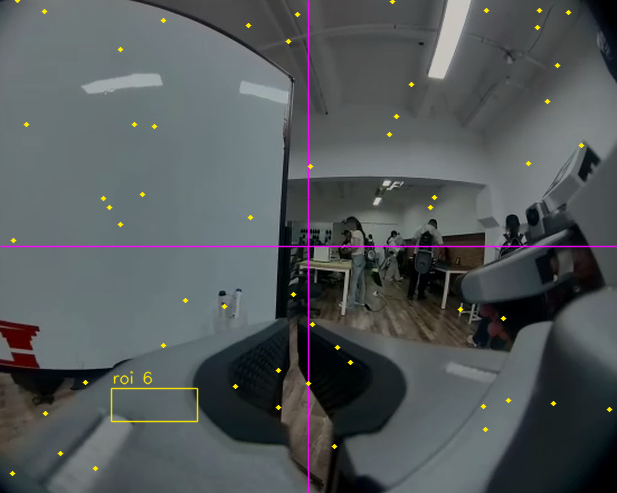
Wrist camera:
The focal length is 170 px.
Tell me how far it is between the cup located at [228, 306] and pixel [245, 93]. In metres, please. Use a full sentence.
A string stretched from the cup located at [228, 306] to pixel [245, 93] would measure 0.571 m.
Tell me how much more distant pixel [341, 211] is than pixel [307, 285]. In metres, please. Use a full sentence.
Subtracting the depth of pixel [307, 285] from that of pixel [341, 211] gives 2.063 m.
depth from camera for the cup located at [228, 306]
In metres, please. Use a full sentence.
In this image, the depth of the cup located at [228, 306] is roughly 0.366 m.
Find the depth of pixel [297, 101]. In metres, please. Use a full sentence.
From where the picture was taken, pixel [297, 101] is about 2.331 m away.
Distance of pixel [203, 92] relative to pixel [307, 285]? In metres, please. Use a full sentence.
In the real scene, pixel [307, 285] and pixel [203, 92] are separated by 2.252 m, point to point.
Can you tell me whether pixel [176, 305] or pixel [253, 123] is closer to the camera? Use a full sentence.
From the camera's viewpoint, the closer of pixel [176, 305] and pixel [253, 123] is pixel [176, 305].
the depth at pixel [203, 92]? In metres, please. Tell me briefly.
The scene depth at pixel [203, 92] is 0.258 m.
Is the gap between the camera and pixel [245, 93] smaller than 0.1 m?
no
